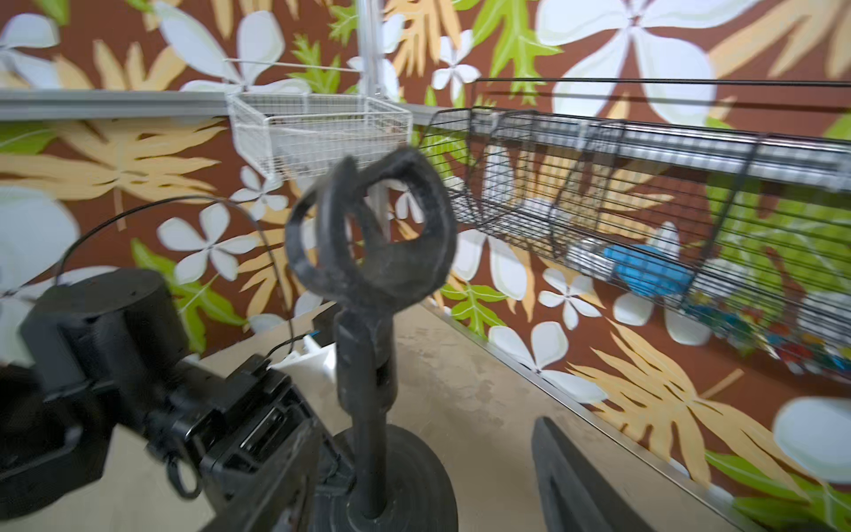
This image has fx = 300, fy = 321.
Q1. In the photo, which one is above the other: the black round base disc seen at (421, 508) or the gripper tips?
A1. the gripper tips

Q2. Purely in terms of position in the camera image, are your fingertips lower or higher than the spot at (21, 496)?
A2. higher

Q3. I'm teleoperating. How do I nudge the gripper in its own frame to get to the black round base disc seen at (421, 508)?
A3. left by 0.3 cm, down by 12.4 cm, forward by 4.2 cm

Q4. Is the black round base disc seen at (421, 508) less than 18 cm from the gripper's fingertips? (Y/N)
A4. Y

